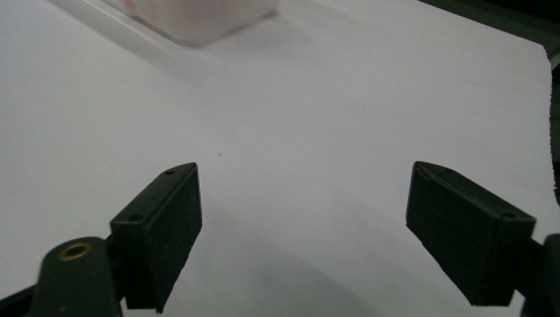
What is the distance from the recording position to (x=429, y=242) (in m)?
0.086

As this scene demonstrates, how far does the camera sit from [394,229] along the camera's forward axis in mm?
153

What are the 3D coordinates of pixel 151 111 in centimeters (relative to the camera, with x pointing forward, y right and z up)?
(18.1, -8.1, 2.9)

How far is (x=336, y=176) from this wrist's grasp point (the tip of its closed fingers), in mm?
63

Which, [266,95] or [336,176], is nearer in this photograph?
[336,176]

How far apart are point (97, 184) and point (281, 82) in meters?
0.142

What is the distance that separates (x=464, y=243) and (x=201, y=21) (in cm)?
22.1

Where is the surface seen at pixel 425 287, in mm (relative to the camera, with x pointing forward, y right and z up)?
(135, 70, -61)

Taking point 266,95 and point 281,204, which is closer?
point 281,204

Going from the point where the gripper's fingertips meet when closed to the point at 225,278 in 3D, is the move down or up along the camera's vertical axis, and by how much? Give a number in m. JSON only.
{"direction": "down", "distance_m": 0.045}

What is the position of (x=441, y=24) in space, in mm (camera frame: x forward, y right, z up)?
(348, 198, 163)

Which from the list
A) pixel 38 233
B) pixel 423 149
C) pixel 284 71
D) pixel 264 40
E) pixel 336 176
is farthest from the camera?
pixel 264 40

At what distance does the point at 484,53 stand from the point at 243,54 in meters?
0.267

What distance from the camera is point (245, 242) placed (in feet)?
0.446

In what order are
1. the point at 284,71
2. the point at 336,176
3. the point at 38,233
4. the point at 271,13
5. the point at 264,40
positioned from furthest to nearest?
the point at 271,13 > the point at 264,40 > the point at 284,71 > the point at 336,176 > the point at 38,233

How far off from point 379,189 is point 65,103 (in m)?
0.196

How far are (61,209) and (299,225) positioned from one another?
0.369 feet

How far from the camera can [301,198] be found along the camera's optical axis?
15.7 cm

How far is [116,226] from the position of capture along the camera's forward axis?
0.205 ft

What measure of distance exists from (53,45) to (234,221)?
0.637 ft

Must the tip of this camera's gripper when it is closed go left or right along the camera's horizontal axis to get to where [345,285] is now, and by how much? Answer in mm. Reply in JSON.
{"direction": "right", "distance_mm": 21}

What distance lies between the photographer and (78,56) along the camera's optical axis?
0.205 metres

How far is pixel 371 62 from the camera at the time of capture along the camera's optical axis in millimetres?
263

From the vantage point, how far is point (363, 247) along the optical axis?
0.144 meters

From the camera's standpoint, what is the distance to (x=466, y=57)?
0.985 ft

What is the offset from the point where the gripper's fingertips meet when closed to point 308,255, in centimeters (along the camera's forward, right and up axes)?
(2.4, 0.5, -4.0)
